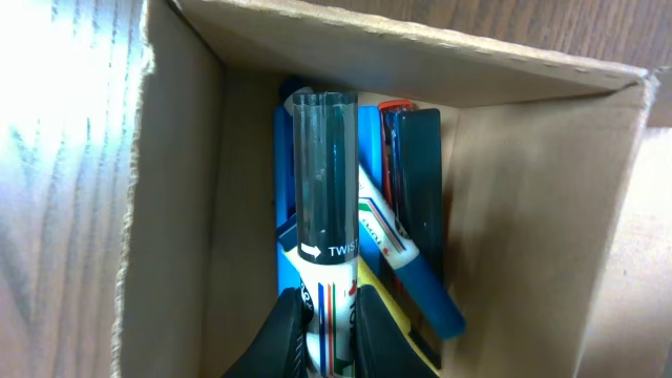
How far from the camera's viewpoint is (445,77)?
116 millimetres

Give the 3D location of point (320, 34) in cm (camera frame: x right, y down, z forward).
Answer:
(-0.3, -3.8, 8.5)

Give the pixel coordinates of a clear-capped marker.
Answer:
[322,180]

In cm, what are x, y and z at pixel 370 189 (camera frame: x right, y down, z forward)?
(1.7, 0.1, 15.8)

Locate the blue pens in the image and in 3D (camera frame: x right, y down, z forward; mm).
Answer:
(426, 289), at (44, 47, 158)

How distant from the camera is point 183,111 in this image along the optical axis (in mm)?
108

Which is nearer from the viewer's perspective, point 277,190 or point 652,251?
point 277,190

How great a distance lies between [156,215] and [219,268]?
9.6cm

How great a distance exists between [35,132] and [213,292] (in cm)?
11.8

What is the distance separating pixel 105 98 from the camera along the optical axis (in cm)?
16.5

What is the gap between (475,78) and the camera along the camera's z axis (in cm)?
11.0

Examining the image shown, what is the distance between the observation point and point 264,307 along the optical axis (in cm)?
19.6

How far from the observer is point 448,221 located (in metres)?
0.195

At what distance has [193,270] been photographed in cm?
15.1

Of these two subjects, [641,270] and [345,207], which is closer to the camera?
[345,207]

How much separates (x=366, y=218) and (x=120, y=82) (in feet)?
0.448

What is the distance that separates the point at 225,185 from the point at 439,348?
149 millimetres

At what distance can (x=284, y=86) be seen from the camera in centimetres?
16.7

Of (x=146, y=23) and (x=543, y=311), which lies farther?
(x=543, y=311)
